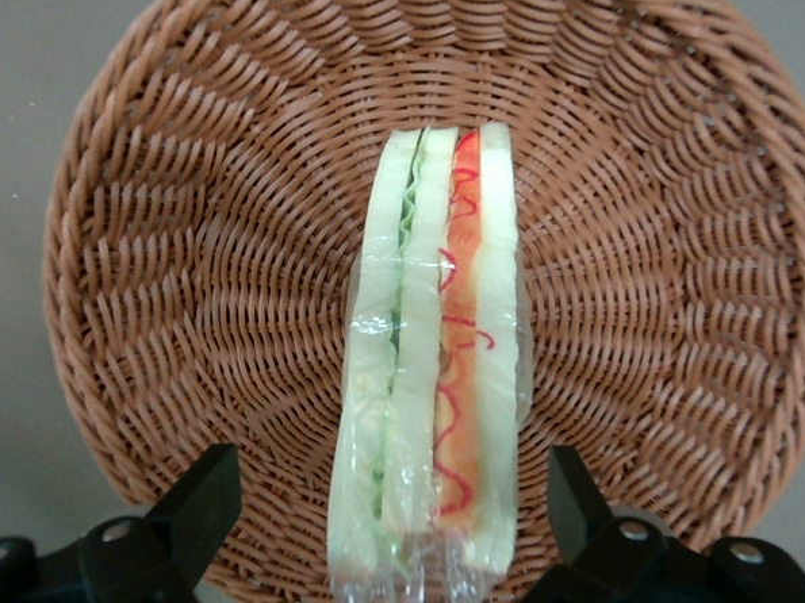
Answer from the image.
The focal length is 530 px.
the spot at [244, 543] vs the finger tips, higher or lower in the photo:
lower
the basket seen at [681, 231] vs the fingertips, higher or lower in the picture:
higher
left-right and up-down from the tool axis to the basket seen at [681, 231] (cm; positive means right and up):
11.6, 6.5
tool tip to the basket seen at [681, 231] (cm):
15.0
